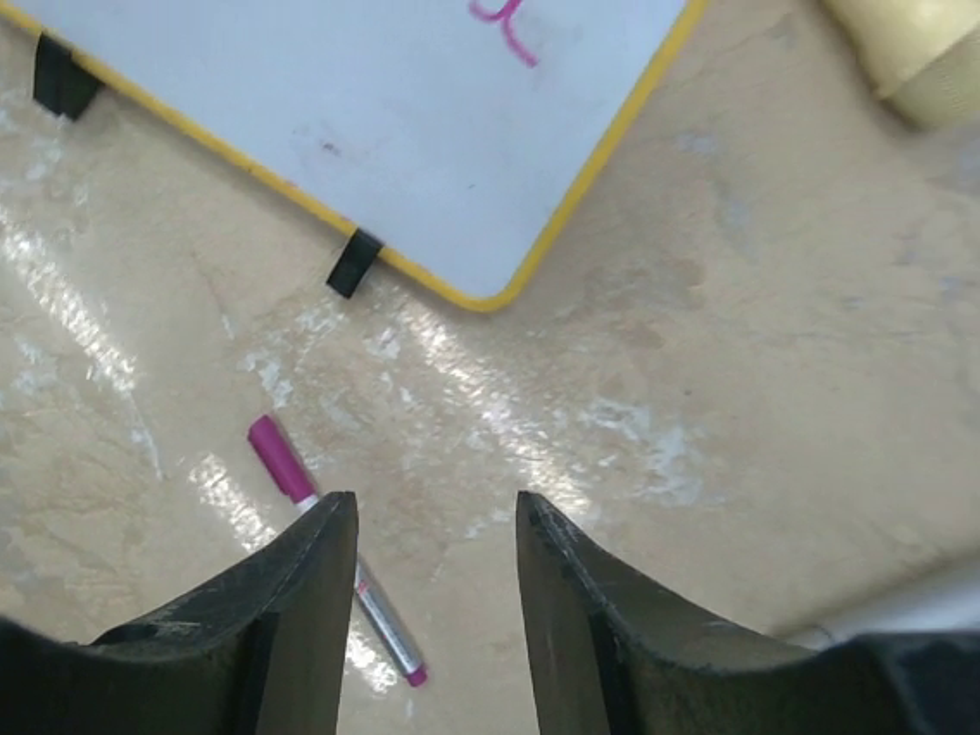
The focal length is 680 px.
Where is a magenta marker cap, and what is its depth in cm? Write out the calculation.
Position in the image: (264, 435)
Edges: (257, 422), (303, 499)
Size in the image = sqrt((303 - 257)**2 + (499 - 422)**2) = 90 px
Actual size ~ 4.1 cm
Depth = focal length * actual size / size in the image = 680 * 4.1 / 90 = 31.0 cm
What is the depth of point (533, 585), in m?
0.128
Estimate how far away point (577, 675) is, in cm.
9.0
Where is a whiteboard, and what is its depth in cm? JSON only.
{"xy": [440, 121], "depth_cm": 25.5}
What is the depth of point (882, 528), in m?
0.328
